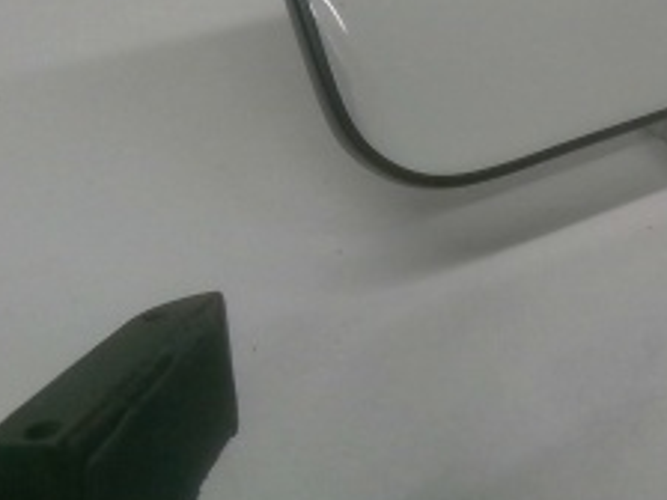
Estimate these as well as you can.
Q: Could you estimate how much farther the point at x=75, y=72 is from the camera than the point at x=430, y=424 (centimetres)?
A: 12.1
Q: Estimate depth: the point at x=602, y=58. Answer in centimetres.
A: 17.7
Q: Estimate the distance that separates the point at x=31, y=194 and the point at x=90, y=28. Answer in centimetres.
A: 10.4
Q: Camera-to-point at x=144, y=126 range (centimetres)?
A: 24.9
Q: If I'm looking through this camera, how far away is the point at x=90, y=28 (centimetres)?
A: 29.9
Q: So is the point at x=31, y=194 further from the camera than 43 cm, would you say? (Y/N)
A: N.
Q: Find the distance between the point at x=19, y=117 and the camera. Answer in centimetres.
A: 25.8
